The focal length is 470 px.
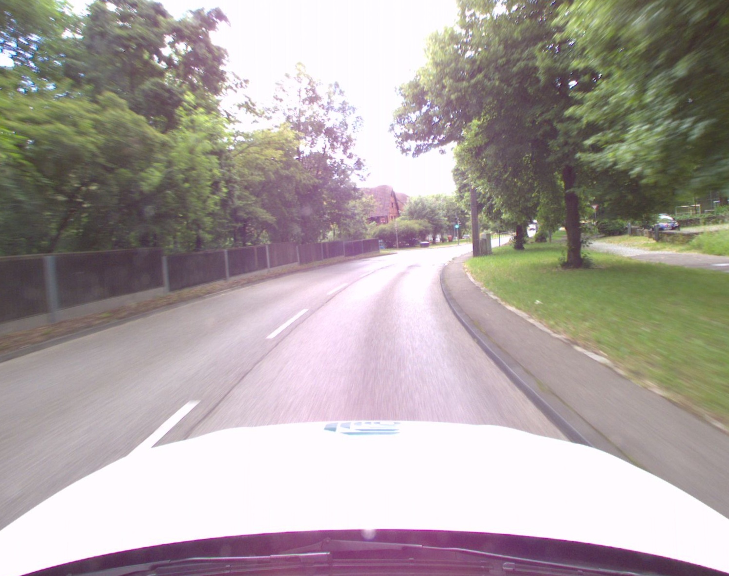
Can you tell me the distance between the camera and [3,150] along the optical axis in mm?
7814

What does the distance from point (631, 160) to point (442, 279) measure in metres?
9.80

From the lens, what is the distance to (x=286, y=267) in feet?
71.6

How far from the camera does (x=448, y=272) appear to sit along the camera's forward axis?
62.5ft

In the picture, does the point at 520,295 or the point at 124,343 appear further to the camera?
the point at 520,295

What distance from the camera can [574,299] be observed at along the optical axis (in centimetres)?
879

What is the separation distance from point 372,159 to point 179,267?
2036cm

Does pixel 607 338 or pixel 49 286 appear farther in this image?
pixel 49 286

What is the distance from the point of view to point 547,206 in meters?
19.0

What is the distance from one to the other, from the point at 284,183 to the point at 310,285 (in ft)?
28.1

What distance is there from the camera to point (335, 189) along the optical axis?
26.3m

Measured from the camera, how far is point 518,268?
16.6m

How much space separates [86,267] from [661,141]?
9.88m

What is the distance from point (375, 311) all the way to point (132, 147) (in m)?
6.34

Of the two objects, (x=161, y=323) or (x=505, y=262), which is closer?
(x=161, y=323)

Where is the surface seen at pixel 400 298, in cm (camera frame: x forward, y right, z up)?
(1236, 94, -23)

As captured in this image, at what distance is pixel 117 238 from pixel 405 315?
7881mm

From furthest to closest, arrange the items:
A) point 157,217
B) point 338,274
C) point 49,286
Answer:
1. point 338,274
2. point 157,217
3. point 49,286

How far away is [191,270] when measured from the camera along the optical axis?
528 inches

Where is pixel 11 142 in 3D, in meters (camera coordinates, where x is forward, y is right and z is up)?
(7.65, -5.93, 2.42)

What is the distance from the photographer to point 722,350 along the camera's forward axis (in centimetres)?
504

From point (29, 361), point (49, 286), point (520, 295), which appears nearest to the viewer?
point (29, 361)

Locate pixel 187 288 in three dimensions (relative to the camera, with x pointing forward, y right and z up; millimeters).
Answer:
(13101, -4919, 30)
